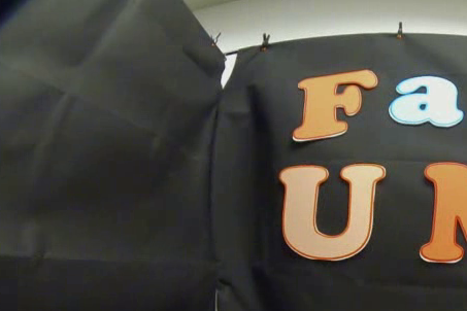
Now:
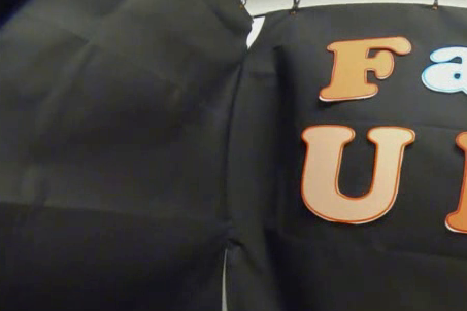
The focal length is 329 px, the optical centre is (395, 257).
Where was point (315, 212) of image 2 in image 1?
[297, 251]
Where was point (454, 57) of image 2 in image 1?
[419, 87]
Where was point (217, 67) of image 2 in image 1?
[193, 110]
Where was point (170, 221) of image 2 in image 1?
[161, 265]
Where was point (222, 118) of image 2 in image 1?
[203, 162]
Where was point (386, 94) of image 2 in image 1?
[355, 130]
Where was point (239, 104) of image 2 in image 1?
[218, 146]
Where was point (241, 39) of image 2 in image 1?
[215, 79]
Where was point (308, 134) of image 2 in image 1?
[285, 175]
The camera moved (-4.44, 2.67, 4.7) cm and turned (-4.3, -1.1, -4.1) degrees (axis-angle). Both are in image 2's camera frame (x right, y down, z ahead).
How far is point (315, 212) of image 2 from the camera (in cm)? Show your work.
Same point in image 1: (297, 251)
Lens distortion: too large to triangulate
Estimated depth: about 90.0 cm
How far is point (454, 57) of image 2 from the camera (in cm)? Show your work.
Same point in image 1: (419, 87)
Lens distortion: too large to triangulate
Estimated depth: about 87.7 cm
